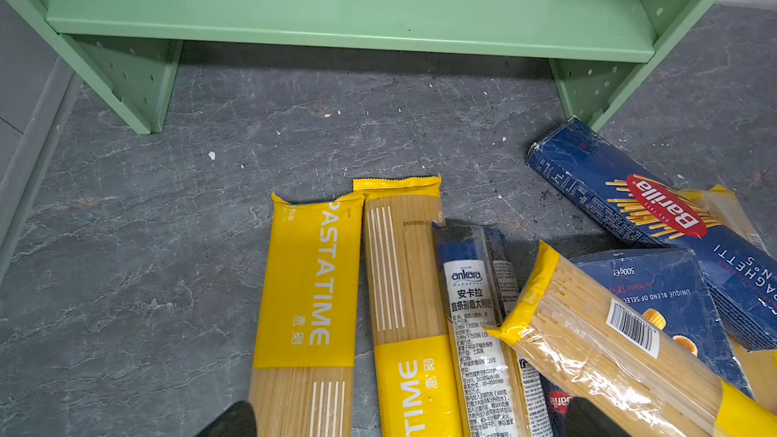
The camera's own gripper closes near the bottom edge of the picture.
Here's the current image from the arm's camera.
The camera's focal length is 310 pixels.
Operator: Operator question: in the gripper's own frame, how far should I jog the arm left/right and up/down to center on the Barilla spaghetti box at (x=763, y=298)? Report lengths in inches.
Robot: It's 12.0 inches to the right and 2.9 inches down.
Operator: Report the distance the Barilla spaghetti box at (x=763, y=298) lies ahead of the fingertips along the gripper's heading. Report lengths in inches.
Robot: Estimated 6.3 inches.
